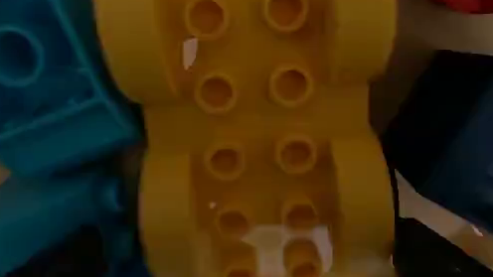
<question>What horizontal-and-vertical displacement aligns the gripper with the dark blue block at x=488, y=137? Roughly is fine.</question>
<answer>right: 5 cm / up: 3 cm</answer>
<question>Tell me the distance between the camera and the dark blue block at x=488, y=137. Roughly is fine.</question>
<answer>approximately 8 cm</answer>
